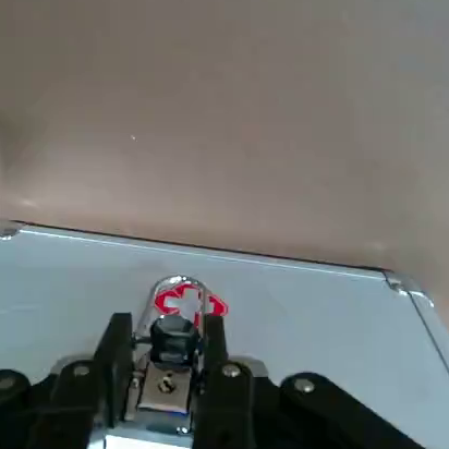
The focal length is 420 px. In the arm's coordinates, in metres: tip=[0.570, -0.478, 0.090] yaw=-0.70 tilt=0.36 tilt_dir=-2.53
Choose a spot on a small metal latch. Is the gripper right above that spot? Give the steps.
Small metal latch: at (166, 388)
Going straight down, the gripper lands at: (169, 337)
Error right in the image ≈ 0.002 m
Error up in the image ≈ 0.001 m
Image right, in the arm's axes = (cos(yaw), sin(yaw)) = (cos(-0.70), sin(-0.70)) = (0.765, -0.644)
Image up, in the arm's axes = (-sin(yaw), cos(yaw)) = (0.644, 0.765)
Move = error right × image right + error up × image up = 0.002 × (0.765, -0.644) + 0.001 × (0.644, 0.765) = (0.002, -0.001) m
Target = tip + move = (0.570, -0.478) + (0.002, -0.001) = (0.572, -0.479) m
Length of the move = √(0.002² + (-0.001)²) = 0.002 m
Lined up (within 0.02 m)? 0.002 < 0.02, so yes
